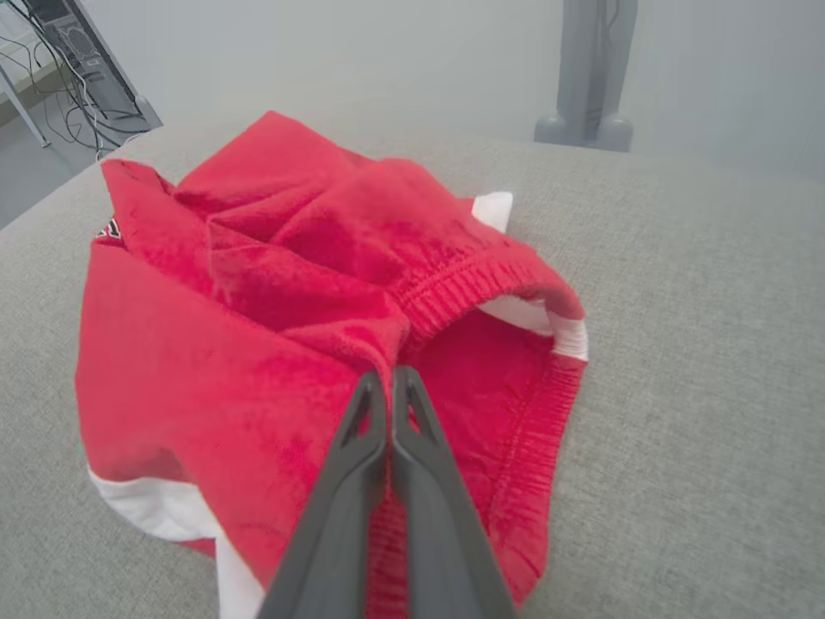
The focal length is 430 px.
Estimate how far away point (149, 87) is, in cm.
98.3
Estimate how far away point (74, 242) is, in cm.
34.2
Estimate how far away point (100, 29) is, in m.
0.906
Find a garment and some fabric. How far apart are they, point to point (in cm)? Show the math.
Garment: at (291, 273), depth ≈ 13.4 cm
Fabric: at (742, 505), depth ≈ 13.1 cm
Gap in the image plane ≈ 16.0 cm
Depth gap = 13.4 − 13.1 = 0.3 cm
Straight-line distance = √(gap in the image plane² + depth gap²) = √(16.0² + 0.3²) = 16.0 cm
